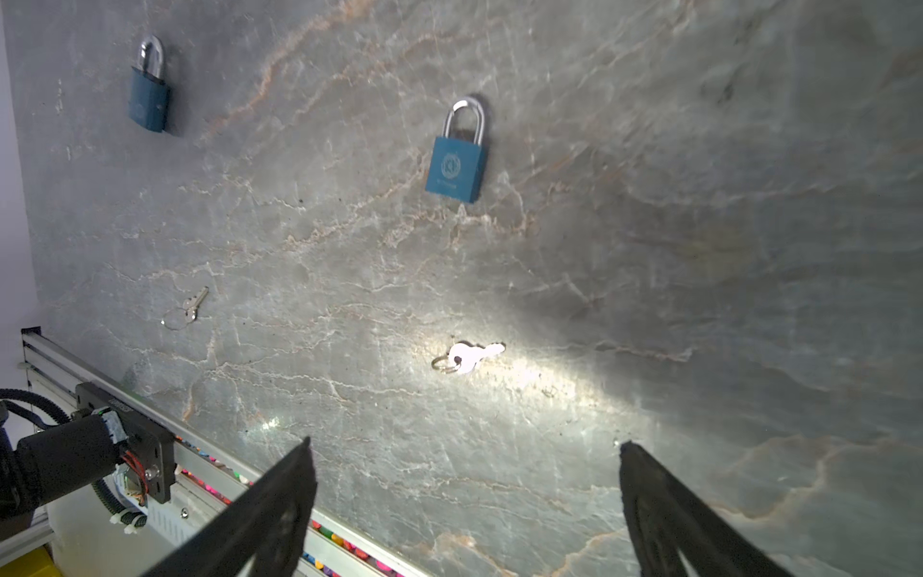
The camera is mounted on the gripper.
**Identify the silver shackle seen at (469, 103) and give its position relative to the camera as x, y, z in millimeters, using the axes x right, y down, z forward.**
(1, -76, 150)

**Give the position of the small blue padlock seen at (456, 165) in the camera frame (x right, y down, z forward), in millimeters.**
(-5, -48, 146)

